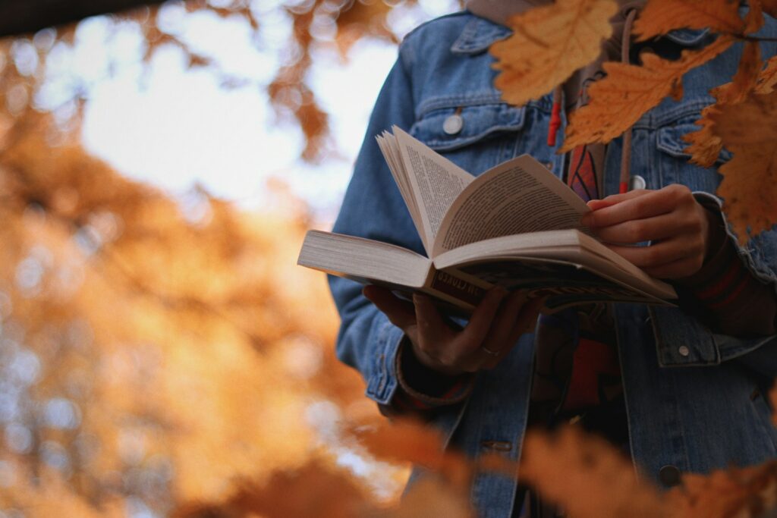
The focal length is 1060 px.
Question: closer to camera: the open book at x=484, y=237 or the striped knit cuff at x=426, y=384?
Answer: The open book.

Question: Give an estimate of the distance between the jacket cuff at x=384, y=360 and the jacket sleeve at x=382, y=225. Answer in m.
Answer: 0.112 metres.

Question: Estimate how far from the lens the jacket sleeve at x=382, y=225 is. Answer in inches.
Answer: 31.6 inches.

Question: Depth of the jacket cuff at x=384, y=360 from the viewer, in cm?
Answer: 74.6 centimetres.

